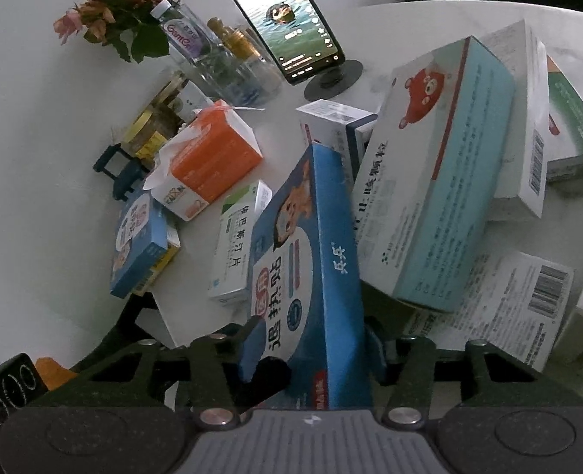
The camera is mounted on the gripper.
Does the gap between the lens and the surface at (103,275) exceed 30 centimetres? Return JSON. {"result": true}
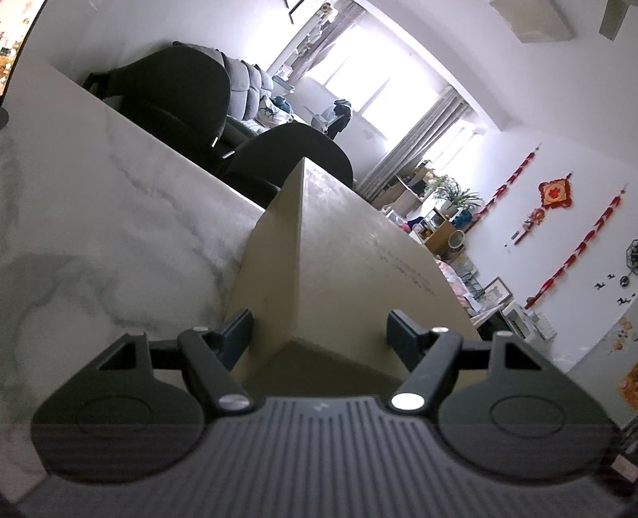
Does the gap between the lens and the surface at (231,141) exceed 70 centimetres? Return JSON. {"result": true}
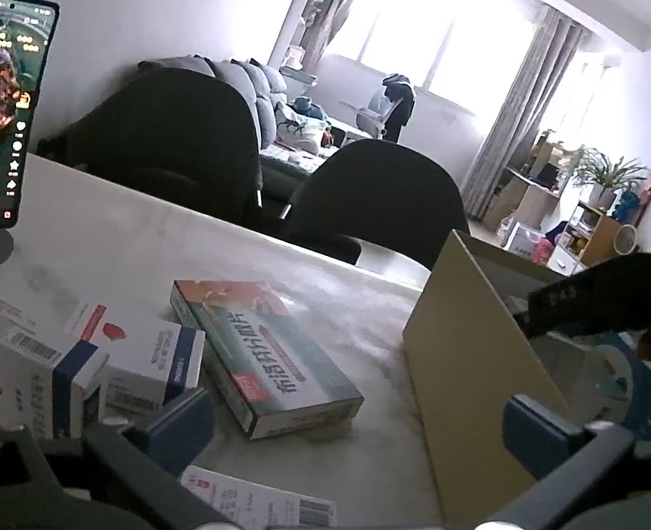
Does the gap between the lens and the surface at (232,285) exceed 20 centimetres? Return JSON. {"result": true}
